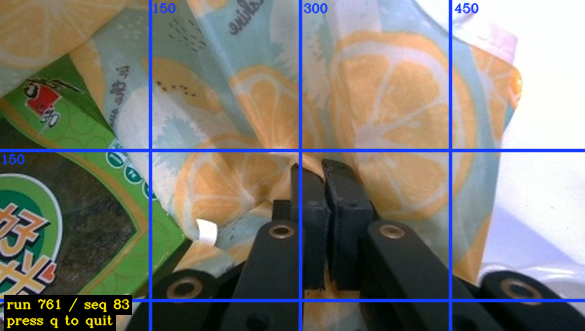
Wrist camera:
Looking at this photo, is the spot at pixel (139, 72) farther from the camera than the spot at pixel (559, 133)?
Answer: No.
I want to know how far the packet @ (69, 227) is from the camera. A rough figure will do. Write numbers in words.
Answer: Ten centimetres.
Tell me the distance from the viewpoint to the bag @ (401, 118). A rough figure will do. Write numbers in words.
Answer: Seven centimetres.
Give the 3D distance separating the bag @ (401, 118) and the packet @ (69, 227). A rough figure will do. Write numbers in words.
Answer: Eleven centimetres.
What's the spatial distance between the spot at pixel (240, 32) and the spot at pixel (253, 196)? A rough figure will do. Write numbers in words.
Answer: Five centimetres.
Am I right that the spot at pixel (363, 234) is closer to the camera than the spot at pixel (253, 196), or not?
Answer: Yes.
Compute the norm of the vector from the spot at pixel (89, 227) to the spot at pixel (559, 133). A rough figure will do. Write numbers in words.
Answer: Nineteen centimetres.
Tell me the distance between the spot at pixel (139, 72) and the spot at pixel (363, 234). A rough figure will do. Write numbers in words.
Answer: Eight centimetres.
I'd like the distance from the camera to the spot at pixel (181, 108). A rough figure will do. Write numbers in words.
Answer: Nine centimetres.
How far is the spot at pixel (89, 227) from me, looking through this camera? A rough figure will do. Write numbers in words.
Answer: Ten centimetres.
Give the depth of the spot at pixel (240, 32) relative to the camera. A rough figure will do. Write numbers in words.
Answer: Eight centimetres.
